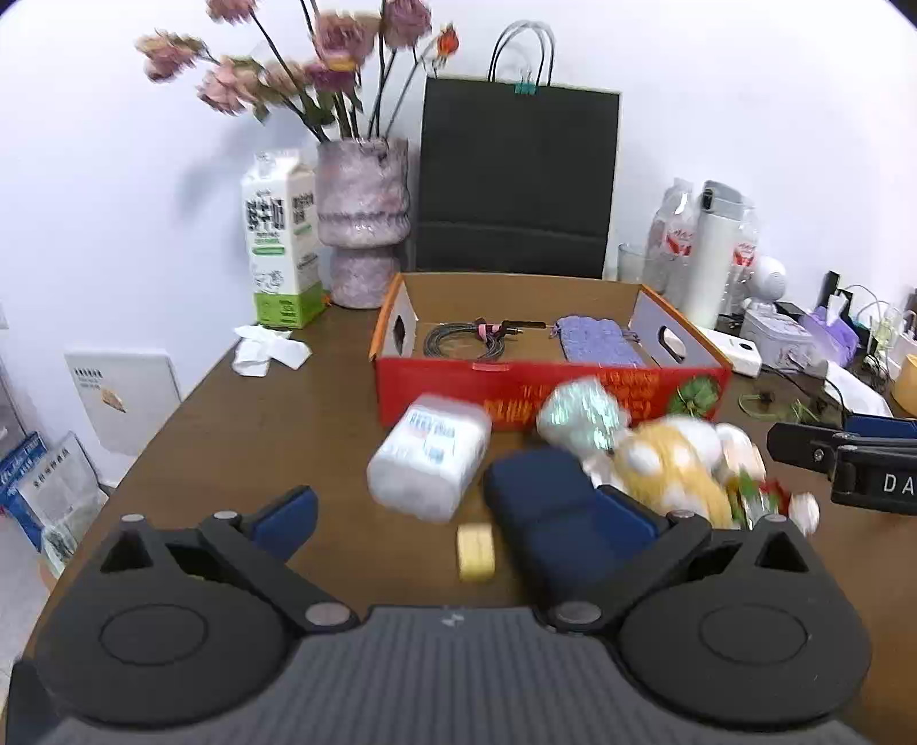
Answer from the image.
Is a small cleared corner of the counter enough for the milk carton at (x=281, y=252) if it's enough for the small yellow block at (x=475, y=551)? no
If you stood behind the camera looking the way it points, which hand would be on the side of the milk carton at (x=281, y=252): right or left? left
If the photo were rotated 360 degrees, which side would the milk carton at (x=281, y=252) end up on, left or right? left
